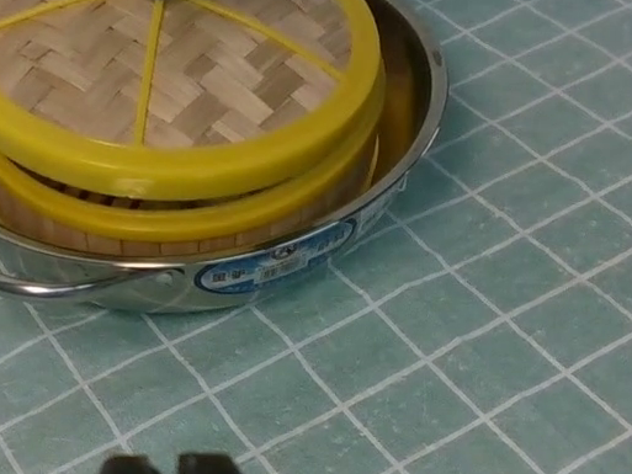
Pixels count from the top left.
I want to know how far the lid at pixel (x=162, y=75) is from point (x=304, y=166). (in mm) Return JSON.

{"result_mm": 80}

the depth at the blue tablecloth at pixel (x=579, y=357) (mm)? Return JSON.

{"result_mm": 543}

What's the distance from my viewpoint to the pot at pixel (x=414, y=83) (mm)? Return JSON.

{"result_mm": 600}

